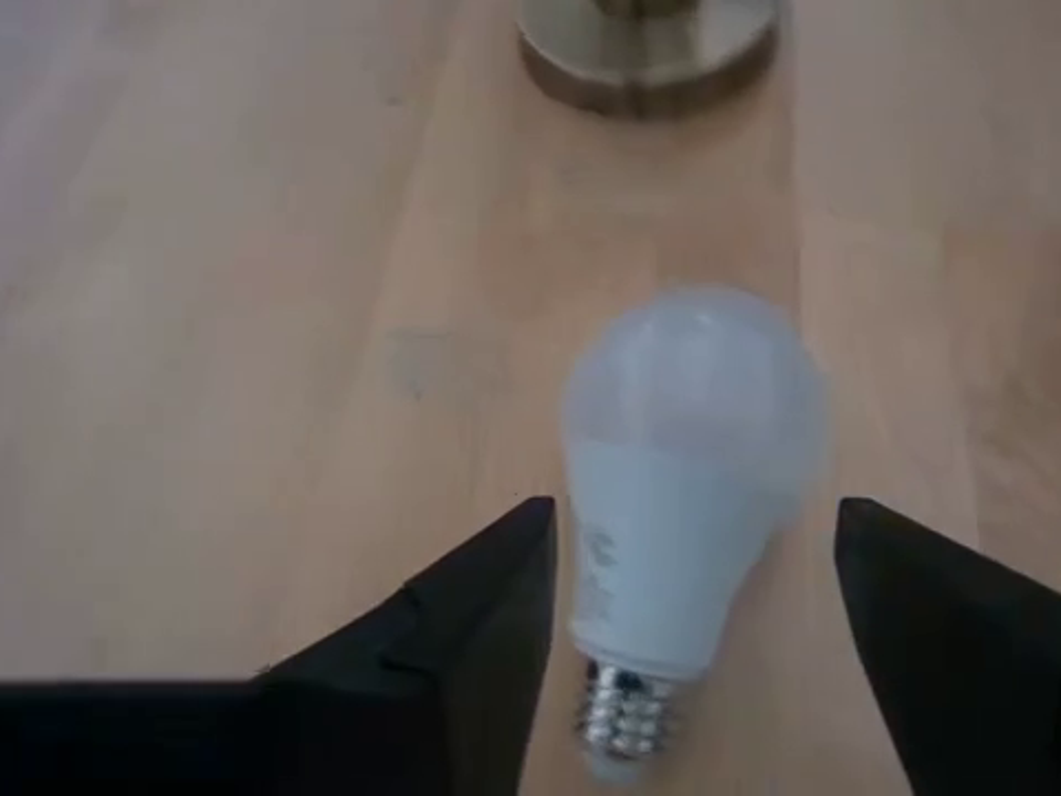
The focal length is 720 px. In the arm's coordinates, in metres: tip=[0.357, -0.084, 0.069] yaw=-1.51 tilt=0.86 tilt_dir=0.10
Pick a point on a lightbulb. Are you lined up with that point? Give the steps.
Lightbulb: pixel (677, 478)
Spot straight below the gripper: (689, 601)
Gap right in the picture ≈ -0.002 m
Gap up in the picture ≈ 0.023 m
Picture right, in the arm's axes = (cos(yaw), sin(yaw)) = (cos(-1.51), sin(-1.51)) = (0.061, -0.998)
Picture up, in the arm's axes = (-sin(yaw), cos(yaw)) = (0.998, 0.061)
Move = gap right × picture right + gap up × picture up = -0.002 × (0.061, -0.998) + 0.023 × (0.998, 0.061) = (0.023, 0.003) m
Goal = tip + move = (0.357, -0.084) + (0.023, 0.003) = (0.380, -0.081) m
Distance to move = √(0.023² + 0.003²) = 0.023 m
Lined up (within 0.02 m)? 0.023 ≥ 0.02, so no
